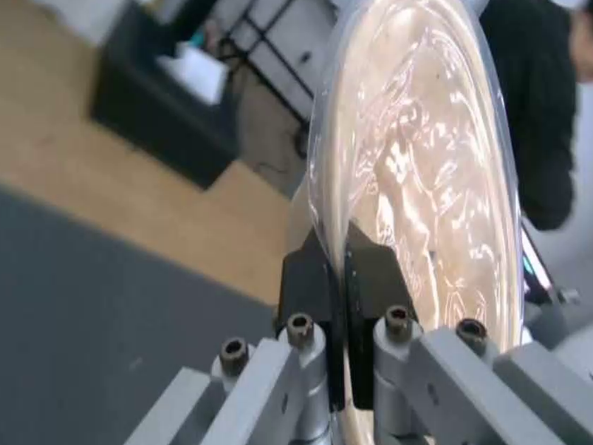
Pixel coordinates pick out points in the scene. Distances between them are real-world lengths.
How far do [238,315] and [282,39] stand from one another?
2577 millimetres

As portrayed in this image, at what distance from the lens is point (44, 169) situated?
390 mm

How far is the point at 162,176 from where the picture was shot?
0.53 m

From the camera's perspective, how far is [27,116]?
1.309 feet

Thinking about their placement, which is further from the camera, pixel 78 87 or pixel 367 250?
pixel 78 87

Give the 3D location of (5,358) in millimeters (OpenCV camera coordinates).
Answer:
(-248, 87, 299)

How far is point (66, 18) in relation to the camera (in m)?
0.49

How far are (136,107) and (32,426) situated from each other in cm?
29.5

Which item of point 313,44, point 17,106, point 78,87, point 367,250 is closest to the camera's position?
point 367,250

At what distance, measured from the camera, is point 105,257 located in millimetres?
404

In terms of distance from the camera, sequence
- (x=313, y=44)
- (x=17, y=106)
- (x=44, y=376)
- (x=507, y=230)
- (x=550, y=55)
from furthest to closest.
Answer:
(x=313, y=44) → (x=550, y=55) → (x=17, y=106) → (x=44, y=376) → (x=507, y=230)

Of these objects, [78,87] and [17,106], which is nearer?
[17,106]

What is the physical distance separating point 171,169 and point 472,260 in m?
0.47

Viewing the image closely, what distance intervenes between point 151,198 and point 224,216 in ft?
0.47

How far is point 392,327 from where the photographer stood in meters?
0.10

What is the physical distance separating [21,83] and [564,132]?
3.665ft

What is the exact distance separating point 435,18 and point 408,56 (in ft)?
0.07

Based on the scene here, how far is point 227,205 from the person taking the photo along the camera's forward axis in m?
0.63

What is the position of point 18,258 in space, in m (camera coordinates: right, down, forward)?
(-0.266, 0.026, 0.335)

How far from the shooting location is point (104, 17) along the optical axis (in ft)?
1.64

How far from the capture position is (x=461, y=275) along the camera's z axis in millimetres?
200

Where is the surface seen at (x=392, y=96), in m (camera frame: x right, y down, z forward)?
(0.049, -0.048, 0.174)

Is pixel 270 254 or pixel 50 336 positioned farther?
pixel 270 254
